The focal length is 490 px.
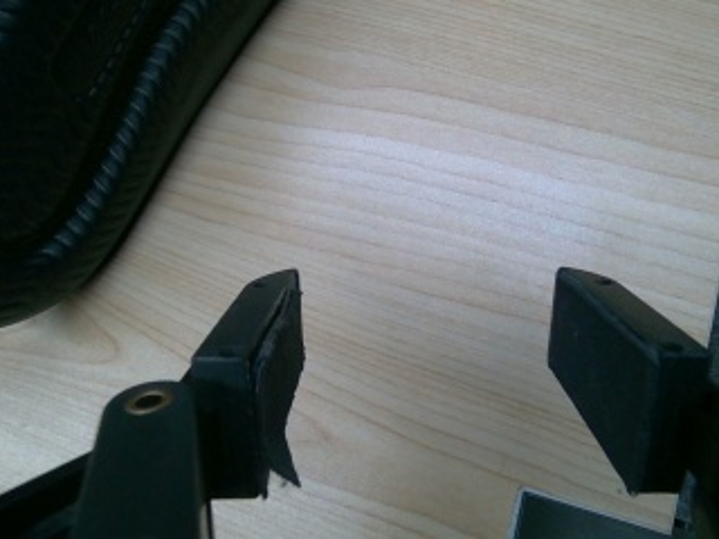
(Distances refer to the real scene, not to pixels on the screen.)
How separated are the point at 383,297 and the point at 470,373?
0.124 feet

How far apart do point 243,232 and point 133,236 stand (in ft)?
0.139

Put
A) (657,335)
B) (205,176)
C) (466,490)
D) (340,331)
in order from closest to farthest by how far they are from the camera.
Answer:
(657,335) < (466,490) < (340,331) < (205,176)

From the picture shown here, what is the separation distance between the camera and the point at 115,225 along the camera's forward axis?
0.173 m

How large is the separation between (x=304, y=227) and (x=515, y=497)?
111 millimetres

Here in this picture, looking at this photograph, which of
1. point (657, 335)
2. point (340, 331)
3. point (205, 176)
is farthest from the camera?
point (205, 176)

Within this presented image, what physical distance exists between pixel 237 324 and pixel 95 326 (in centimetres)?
12.4

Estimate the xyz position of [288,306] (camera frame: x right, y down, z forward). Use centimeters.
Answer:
(-1.3, 0.7, 9.0)

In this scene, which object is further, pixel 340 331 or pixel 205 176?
pixel 205 176

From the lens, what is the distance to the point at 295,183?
182mm

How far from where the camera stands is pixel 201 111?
198 millimetres

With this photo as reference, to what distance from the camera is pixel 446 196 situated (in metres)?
0.171

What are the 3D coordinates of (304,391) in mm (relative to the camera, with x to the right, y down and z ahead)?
(-18, 40, 160)

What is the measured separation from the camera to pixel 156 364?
0.171 m

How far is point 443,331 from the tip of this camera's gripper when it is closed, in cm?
5.0

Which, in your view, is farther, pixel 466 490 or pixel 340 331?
pixel 340 331

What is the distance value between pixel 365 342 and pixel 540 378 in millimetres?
57

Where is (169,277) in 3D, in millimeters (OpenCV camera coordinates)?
(-68, 3, 179)

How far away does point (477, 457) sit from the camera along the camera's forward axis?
0.146 m

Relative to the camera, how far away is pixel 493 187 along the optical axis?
0.170 m

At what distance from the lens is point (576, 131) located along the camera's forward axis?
0.171 meters

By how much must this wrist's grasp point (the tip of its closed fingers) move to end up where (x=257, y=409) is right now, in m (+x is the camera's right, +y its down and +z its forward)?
(-0.030, 0.014, -0.041)

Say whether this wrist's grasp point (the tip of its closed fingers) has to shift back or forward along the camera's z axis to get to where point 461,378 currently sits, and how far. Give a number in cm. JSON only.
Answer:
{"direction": "forward", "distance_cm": 4.1}

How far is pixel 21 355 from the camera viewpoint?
0.589 ft

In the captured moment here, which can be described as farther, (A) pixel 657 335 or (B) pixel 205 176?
(B) pixel 205 176

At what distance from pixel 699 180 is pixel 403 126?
10.5cm

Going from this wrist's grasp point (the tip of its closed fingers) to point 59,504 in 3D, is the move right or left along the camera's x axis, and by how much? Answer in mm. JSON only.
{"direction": "left", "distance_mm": 54}
